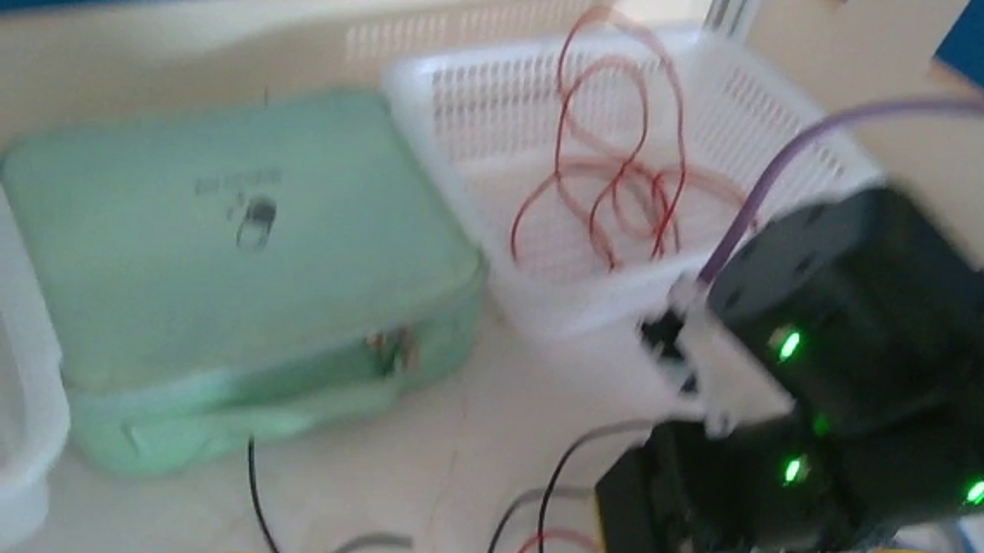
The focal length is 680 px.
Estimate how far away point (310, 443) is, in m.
0.425
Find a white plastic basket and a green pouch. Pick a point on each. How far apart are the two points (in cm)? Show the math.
White plastic basket: pixel (31, 396), depth ≈ 30.3 cm
Green pouch: pixel (255, 272), depth ≈ 39.1 cm
Difference across the image ≈ 8.9 cm
Depth difference = 39.1 - 30.3 = 8.8 cm
Straight-line distance = sqrt(difference across the image^2 + depth difference^2) = sqrt(8.9^2 + 8.8^2) = 12.5 cm
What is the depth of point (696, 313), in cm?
31.6
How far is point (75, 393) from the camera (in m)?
0.321
